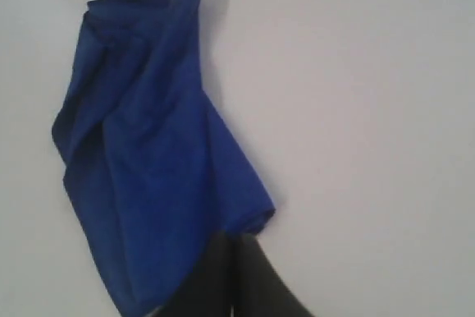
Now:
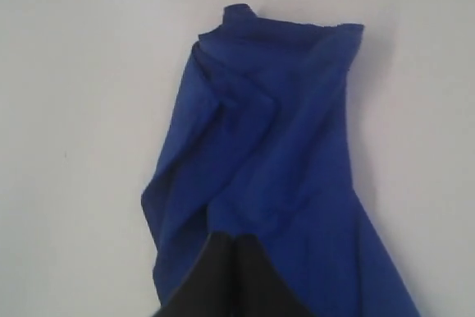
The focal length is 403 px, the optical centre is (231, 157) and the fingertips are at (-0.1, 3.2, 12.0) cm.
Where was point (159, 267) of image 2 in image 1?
[68, 176]
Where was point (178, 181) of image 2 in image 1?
[79, 109]
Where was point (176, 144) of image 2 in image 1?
[76, 83]
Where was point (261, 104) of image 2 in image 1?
[135, 44]
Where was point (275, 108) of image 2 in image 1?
[146, 45]
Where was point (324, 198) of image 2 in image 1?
[183, 99]
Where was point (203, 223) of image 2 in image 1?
[99, 136]
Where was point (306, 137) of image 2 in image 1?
[167, 58]
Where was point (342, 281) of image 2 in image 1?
[200, 154]
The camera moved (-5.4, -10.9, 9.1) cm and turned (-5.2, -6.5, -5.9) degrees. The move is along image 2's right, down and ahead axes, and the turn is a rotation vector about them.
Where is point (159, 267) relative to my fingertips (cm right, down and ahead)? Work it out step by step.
In image 1: (68, 176)
Lens distortion: small
Corrected for the turn = (68, 176) rotated by (5.2, 6.5, 5.9) degrees = (120, 125)
Disparity in y = 125 − 267 = -142 px
Pixels from centre = 125 − 157 = -32 px
Depth = (focal length × move down − pixels from centre × move ahead) ÷ disparity = (403 × (-10.9) − (-32) × 9.1) ÷ (-142) = (-4392.7 − (-291.2)) ÷ (-142) = -4101.5 ÷ (-142) = 28.9 cm
Right of the camera = (x − centre x) × depth ÷ focal length = (159 − 231) × 28.9 ÷ 403 = -5.2 cm
Down from the camera = (y − centre y) × depth ÷ focal length = (267 − 157) × 28.9 ÷ 403 = 7.9 cm
From the fingertips = (right, down, depth) − fingertips = (-5.2, 7.9, 28.9) − (-0.1, 3.2, 12.0) = (-5.1, 4.7, 16.9) cm
Is that point where the fingertips would close? no
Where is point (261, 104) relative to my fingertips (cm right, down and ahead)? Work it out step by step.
In image 1: (135, 44)
Lens distortion: small
Corrected for the turn = (135, 44) rotated by (5.2, 6.5, 5.9) degrees = (194, -1)
Disparity in y = -1 − 104 = -105 px
Pixels from centre = -1 − 157 = -158 px
Depth = (focal length × move down − pixels from centre × move ahead) ÷ disparity = (403 × (-10.9) − (-158) × 9.1) ÷ (-105) = (-4392.7 − (-1437.8)) ÷ (-105) = -2954.9 ÷ (-105) = 28.1 cm
Right of the camera = (x − centre x) × depth ÷ focal length = (261 − 231) × 28.1 ÷ 403 = 2.1 cm
Down from the camera = (y − centre y) × depth ÷ focal length = (104 − 157) × 28.1 ÷ 403 = -3.7 cm
From the fingertips = (right, down, depth) − fingertips = (2.1, -3.7, 28.1) − (-0.1, 3.2, 12.0) = (2.2, -6.9, 16.1) cm
Is that point where the fingertips would close? no
